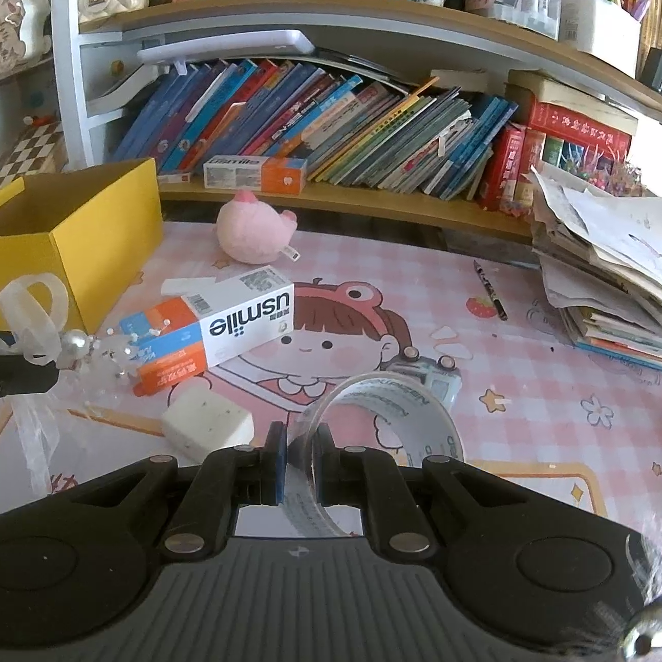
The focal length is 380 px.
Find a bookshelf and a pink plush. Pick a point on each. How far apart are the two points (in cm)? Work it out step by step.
Bookshelf: pixel (359, 123), depth ≈ 48.8 cm
Pink plush: pixel (254, 233), depth ≈ 39.5 cm
Offset across the image ≈ 24.4 cm
Depth offset = 48.8 − 39.5 = 9.3 cm
Distance = √(offset across the image² + depth offset²) = √(24.4² + 9.3²) = 26.1 cm
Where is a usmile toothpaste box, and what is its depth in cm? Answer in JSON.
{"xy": [211, 327], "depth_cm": 29.4}
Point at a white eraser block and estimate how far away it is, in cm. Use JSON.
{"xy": [206, 425], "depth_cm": 24.0}
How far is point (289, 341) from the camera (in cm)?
34.6
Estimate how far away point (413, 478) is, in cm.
8.4
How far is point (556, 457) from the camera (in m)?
0.25
